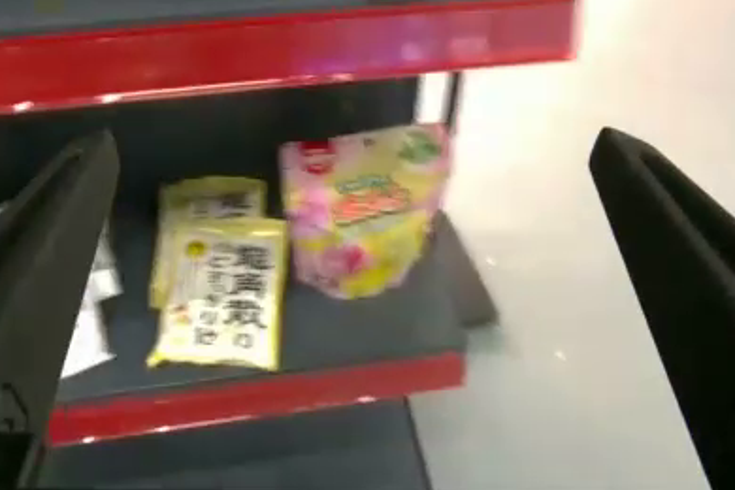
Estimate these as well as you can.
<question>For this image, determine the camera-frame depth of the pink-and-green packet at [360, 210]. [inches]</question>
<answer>Looking through the camera, the pink-and-green packet at [360, 210] is about 25.0in away.</answer>
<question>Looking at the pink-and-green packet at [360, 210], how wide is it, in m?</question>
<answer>For the pink-and-green packet at [360, 210], the width is 0.161m.</answer>
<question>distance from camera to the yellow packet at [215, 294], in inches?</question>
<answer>The distance between the lens and the yellow packet at [215, 294] is 27.0in.</answer>
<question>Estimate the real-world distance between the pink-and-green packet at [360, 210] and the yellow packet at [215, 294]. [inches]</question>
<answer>In the real scene, the pink-and-green packet at [360, 210] and the yellow packet at [215, 294] are separated by 7.5in, point to point.</answer>
